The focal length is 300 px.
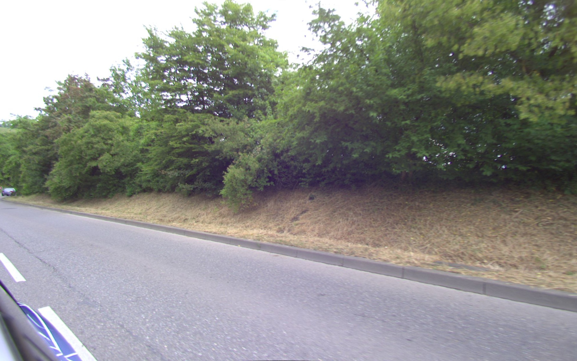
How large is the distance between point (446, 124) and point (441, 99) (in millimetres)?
507

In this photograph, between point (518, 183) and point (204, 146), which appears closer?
point (518, 183)

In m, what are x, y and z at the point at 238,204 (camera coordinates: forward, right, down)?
(9.67, -1.47, 0.78)

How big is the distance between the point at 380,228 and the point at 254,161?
3.96 meters

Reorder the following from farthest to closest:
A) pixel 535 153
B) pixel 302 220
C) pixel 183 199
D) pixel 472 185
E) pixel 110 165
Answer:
pixel 110 165, pixel 183 199, pixel 302 220, pixel 472 185, pixel 535 153

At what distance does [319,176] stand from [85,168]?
15828mm

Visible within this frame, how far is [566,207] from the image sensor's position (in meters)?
5.48

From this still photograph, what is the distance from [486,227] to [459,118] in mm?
2174

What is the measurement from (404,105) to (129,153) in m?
15.4

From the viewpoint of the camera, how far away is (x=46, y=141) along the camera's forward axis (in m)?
26.0

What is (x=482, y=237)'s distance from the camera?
547 cm

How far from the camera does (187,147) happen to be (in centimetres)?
1133

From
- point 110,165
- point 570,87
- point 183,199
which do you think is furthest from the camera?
point 110,165

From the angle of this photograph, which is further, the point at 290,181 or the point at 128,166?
the point at 128,166

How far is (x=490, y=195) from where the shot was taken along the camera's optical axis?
6465mm

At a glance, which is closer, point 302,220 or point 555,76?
point 555,76

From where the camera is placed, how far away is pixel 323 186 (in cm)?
964

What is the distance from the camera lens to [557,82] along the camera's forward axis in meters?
4.23

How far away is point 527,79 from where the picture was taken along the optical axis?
14.0 ft

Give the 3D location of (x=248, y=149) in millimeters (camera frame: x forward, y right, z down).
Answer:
(10085, -1201, -973)

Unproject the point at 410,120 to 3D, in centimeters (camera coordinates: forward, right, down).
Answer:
(597, 253, -114)

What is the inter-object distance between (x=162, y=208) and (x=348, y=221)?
9392 mm

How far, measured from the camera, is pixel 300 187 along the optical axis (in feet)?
33.4
